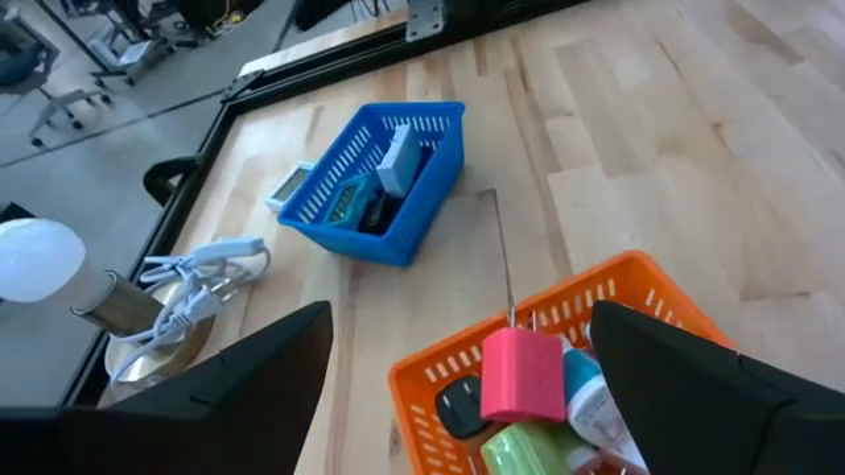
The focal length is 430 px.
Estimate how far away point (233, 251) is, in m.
0.371
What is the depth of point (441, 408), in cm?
21.9
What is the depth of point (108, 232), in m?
2.332
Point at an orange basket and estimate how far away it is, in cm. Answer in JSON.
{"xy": [626, 281], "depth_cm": 23.2}
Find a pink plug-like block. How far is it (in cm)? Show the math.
Position in the image: (523, 354)
Opposite edges: (523, 330), (523, 418)
Apparent span = 418 - 330 = 88 px
Real span ≈ 3.8 cm
Depth = focal length × real span / apparent span = 430 × 3.8 / 88 = 18.6 cm
